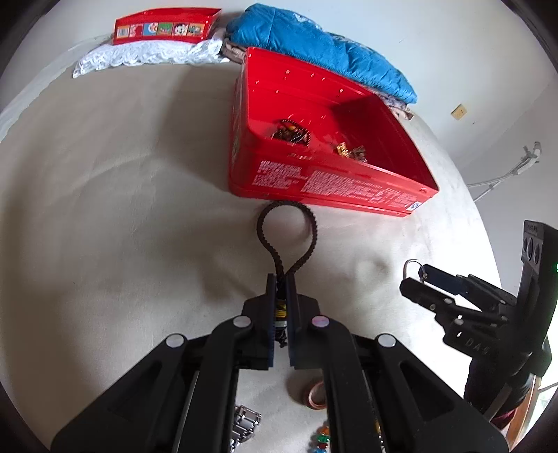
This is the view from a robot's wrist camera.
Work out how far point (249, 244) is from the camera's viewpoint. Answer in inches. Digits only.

6.6

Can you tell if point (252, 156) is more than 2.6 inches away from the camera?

Yes.

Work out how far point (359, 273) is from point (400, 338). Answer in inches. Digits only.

3.5

